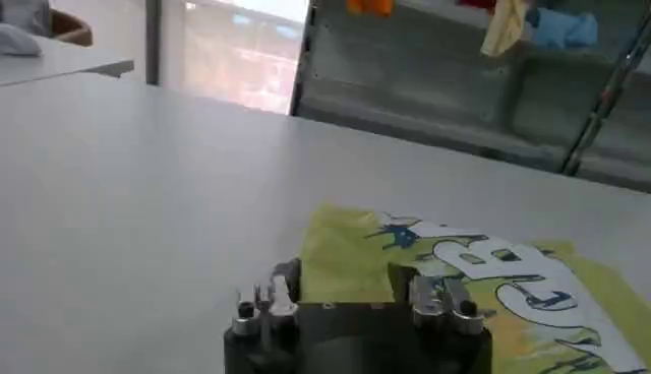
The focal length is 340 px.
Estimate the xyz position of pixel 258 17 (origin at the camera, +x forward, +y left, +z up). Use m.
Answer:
(1.488, 0.301, 0.773)

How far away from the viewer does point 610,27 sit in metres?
1.033

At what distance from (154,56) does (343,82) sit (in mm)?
998

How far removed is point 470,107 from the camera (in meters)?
1.183

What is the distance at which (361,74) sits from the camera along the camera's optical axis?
1156 mm

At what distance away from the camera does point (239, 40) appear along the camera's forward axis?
5.036ft

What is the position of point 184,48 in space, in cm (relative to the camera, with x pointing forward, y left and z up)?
(156.1, 66.4, 67.0)

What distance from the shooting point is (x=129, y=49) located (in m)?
1.566

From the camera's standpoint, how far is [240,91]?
5.379 feet

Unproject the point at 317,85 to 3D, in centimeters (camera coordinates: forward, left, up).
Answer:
(114.3, 2.9, 35.9)

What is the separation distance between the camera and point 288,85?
63.90 inches

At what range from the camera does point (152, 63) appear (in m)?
1.579

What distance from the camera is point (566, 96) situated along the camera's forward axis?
114.6cm
